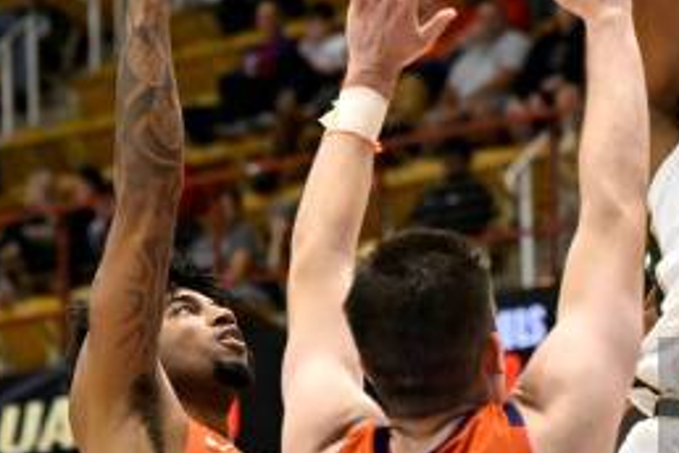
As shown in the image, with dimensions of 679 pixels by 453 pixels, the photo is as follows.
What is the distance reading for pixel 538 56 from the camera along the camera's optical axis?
50.5ft

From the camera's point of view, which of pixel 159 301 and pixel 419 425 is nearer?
pixel 419 425

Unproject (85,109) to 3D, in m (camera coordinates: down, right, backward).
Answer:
(-0.78, -1.68, -19.71)

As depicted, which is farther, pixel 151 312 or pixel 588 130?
pixel 151 312

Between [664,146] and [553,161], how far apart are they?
7.47 metres

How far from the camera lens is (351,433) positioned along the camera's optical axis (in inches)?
161

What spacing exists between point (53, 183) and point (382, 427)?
13843 mm

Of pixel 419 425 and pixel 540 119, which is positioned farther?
pixel 540 119

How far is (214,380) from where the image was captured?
560 centimetres

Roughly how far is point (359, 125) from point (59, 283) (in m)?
11.2

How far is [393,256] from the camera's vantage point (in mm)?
3967

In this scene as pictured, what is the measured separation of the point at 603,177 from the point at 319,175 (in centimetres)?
56

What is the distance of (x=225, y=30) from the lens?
19.0m

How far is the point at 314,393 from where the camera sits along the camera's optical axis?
4153 mm

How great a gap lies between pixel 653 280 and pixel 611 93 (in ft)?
5.33

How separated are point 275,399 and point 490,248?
1.46 metres

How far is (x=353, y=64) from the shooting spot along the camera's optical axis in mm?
4609

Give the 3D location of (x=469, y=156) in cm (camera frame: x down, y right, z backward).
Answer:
(-34, 63, -1425)

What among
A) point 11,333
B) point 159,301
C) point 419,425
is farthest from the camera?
point 11,333

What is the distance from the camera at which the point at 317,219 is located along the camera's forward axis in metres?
4.39

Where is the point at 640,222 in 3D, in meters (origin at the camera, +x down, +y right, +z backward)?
(-0.01, 0.42, -4.06)

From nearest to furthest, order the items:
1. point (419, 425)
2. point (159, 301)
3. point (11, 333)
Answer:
point (419, 425) → point (159, 301) → point (11, 333)

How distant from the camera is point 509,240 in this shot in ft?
45.0
